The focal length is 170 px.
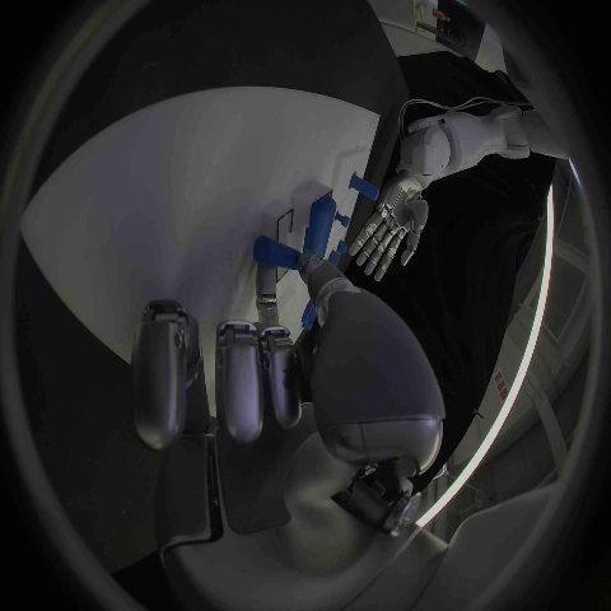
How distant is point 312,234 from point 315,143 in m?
0.069

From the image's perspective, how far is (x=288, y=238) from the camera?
14.8 centimetres

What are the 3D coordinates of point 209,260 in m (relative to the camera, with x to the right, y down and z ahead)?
(-0.057, -0.022, 0.096)

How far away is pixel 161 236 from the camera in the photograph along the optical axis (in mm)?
61

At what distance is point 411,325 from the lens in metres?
0.793

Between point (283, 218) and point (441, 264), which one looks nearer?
point (283, 218)

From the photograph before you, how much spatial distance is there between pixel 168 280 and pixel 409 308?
0.936 m

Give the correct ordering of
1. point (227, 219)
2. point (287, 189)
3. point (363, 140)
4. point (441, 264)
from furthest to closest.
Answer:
1. point (441, 264)
2. point (363, 140)
3. point (287, 189)
4. point (227, 219)

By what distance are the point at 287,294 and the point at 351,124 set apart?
19.6 centimetres

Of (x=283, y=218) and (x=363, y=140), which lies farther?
(x=363, y=140)

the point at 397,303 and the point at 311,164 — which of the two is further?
the point at 397,303

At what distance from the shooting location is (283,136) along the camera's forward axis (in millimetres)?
96

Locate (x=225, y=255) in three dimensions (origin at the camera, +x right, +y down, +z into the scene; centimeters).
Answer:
(-5.0, -2.7, 10.7)

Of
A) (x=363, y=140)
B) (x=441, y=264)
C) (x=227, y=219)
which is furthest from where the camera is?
(x=441, y=264)

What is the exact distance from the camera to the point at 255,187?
100 millimetres

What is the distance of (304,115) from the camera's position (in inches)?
3.91

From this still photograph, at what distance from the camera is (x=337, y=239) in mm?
320

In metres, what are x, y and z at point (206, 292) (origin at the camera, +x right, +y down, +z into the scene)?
(-0.063, -0.007, 0.105)

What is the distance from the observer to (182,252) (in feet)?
0.251

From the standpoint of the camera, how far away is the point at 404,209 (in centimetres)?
32.5

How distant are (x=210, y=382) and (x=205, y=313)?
7.7 centimetres

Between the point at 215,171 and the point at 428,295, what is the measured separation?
36.93 inches

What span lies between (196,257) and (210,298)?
0.031 metres
